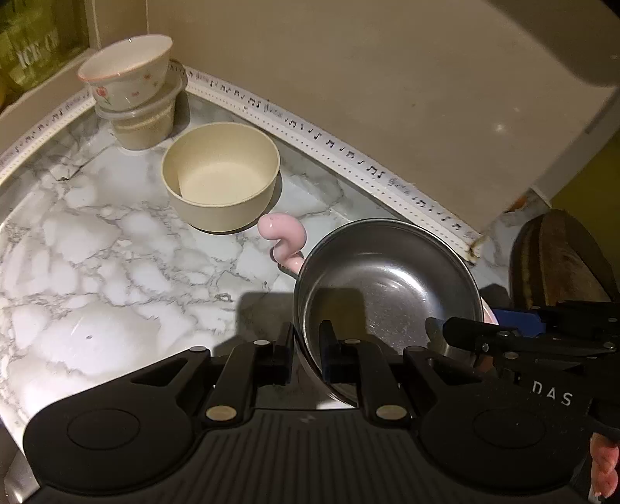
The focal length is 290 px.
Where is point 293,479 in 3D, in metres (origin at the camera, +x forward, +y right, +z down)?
(0.041, -0.002, 0.039)

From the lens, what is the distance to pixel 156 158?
1.005 feet

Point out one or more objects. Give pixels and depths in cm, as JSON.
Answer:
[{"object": "music-note trim strip", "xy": [329, 144], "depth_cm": 27.5}, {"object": "cream bowl", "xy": [221, 182], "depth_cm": 30.5}, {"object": "marble counter", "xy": [97, 252], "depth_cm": 23.9}, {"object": "flowered bowl", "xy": [128, 74], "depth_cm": 19.8}, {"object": "steel bowl", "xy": [388, 287], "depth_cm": 20.6}]

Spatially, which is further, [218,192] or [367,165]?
[218,192]

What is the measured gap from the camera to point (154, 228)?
265 millimetres

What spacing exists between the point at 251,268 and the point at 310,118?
15.9 cm

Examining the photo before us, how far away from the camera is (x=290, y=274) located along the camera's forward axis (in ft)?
0.890

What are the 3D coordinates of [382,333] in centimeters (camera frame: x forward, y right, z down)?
(19.1, 5.2, 5.2)

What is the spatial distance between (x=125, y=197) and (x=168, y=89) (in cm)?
13.5

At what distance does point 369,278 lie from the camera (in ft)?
0.676

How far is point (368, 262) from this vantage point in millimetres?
208

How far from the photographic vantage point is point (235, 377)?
0.248 ft

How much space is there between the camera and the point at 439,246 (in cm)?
19.4

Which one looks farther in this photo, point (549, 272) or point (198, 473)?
point (549, 272)

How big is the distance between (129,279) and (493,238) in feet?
1.506

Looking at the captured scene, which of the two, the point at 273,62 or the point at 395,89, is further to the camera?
the point at 273,62

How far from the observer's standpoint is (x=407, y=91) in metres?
0.191

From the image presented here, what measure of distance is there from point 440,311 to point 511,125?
15.1cm
